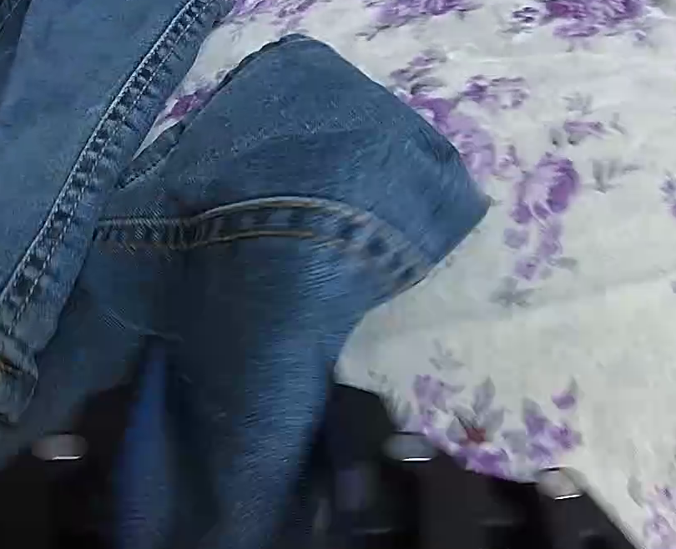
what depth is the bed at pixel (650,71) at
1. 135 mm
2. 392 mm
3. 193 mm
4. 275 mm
1
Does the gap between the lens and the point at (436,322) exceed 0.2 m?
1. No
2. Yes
1
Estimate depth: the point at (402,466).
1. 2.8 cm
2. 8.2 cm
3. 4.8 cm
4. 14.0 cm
2
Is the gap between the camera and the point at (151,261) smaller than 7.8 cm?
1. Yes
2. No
2
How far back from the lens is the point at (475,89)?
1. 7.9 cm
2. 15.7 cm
2
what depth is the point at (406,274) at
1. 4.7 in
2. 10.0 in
1
